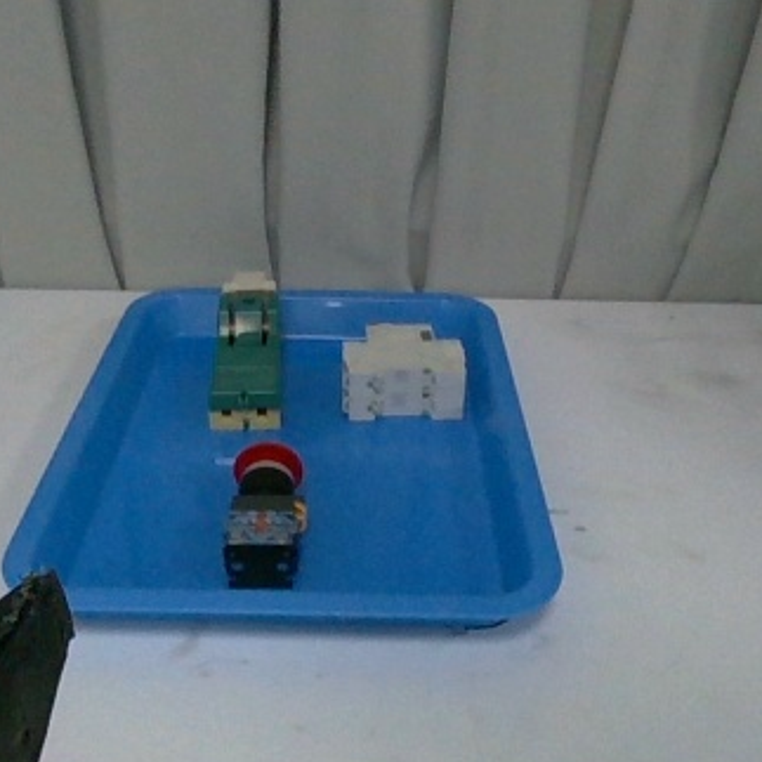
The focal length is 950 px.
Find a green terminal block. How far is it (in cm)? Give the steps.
Location: (246, 357)
Opposite edges: (215, 351), (281, 351)
Span in pixels = 281 − 215 = 66 px
True span ≈ 4.4 cm
Distance from the camera = focal length × true span / span in pixels = 950 × 4.4 / 66 = 63.3 cm
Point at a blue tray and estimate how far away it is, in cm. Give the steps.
Location: (430, 529)
Opposite edges: (55, 451), (534, 462)
Span in pixels = √((534 − 55)² + (462 − 451)²) = 479 px
True span ≈ 26.2 cm
Distance from the camera = focal length × true span / span in pixels = 950 × 26.2 / 479 = 52.0 cm
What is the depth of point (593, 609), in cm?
46.2
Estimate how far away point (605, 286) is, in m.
0.74
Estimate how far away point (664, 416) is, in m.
0.62
